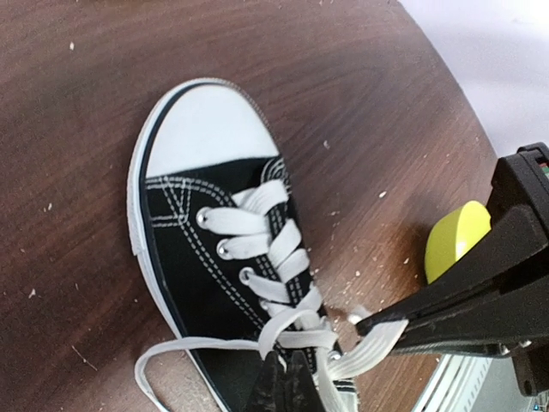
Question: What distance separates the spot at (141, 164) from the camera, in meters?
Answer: 0.126 meters

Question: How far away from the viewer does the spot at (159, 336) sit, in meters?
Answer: 0.139 meters

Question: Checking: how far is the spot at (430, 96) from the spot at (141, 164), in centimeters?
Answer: 37.4 centimeters

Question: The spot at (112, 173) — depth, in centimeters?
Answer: 14.3 centimeters

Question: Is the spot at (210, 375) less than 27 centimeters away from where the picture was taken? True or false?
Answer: True

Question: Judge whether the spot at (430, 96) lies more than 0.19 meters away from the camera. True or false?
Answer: True

